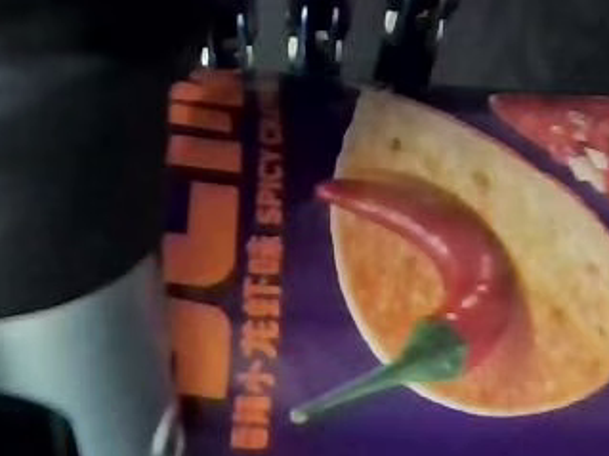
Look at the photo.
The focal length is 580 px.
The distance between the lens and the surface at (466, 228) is 92 mm.
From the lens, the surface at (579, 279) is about 94 mm away.
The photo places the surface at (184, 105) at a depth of 90 mm.
